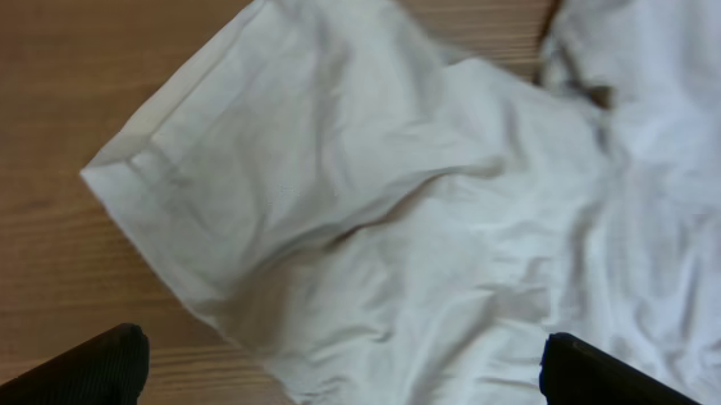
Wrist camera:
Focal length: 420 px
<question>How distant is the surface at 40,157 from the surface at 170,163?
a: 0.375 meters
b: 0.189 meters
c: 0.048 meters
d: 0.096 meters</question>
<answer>d</answer>
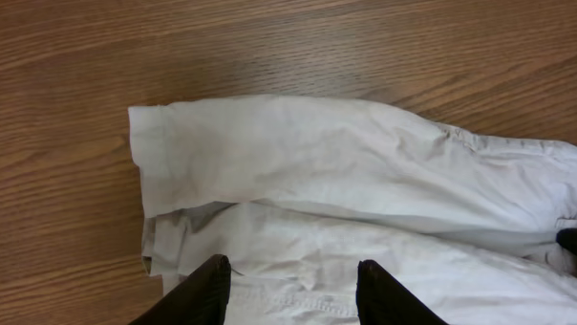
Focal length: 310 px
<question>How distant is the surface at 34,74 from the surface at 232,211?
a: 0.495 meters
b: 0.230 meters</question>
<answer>b</answer>
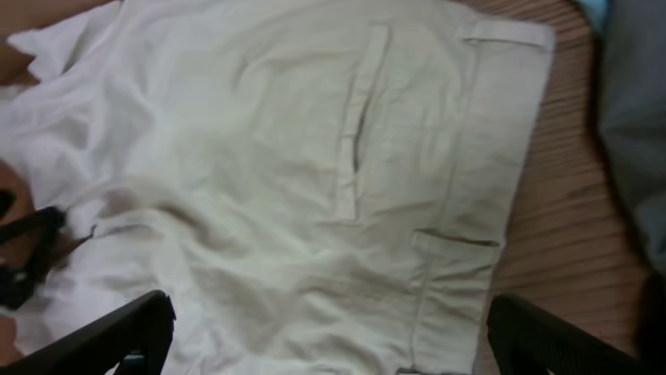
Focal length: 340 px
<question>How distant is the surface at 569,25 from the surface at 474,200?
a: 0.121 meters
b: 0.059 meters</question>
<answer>a</answer>
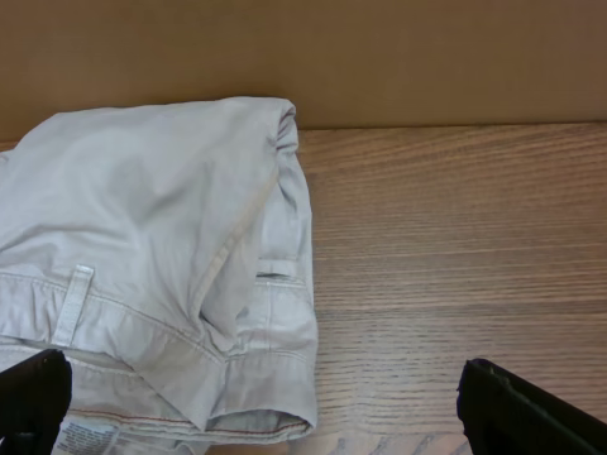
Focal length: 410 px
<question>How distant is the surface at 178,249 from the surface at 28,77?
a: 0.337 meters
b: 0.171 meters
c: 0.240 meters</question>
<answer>b</answer>
